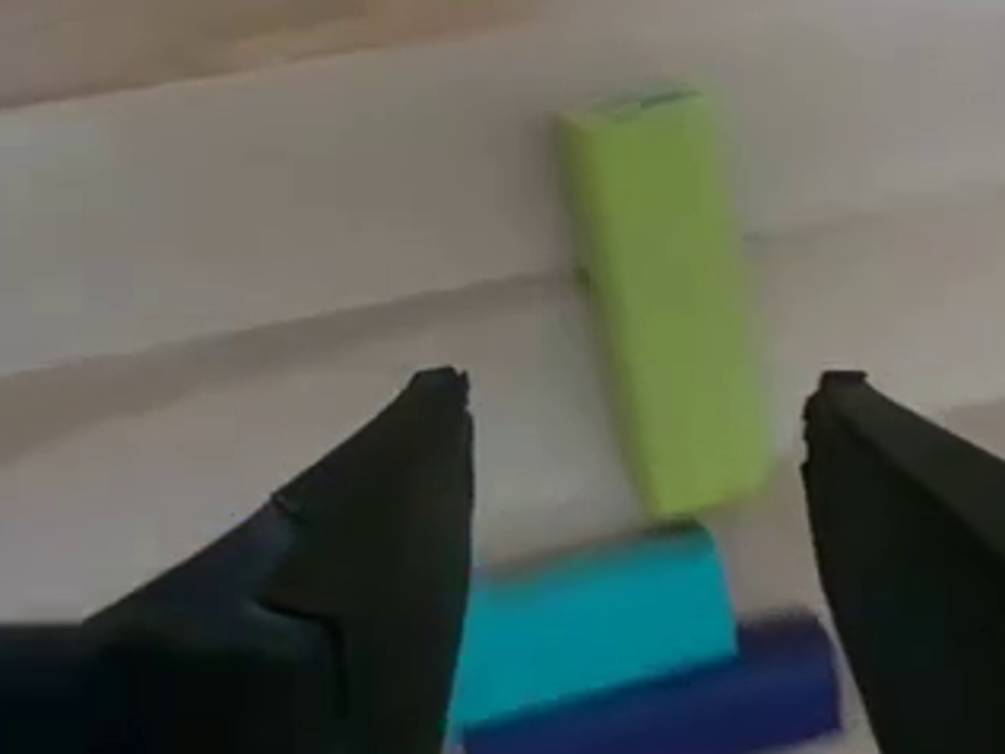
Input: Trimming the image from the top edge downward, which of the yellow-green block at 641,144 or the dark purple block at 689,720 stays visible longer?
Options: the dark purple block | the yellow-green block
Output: the dark purple block
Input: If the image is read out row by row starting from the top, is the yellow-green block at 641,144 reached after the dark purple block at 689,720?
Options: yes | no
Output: no
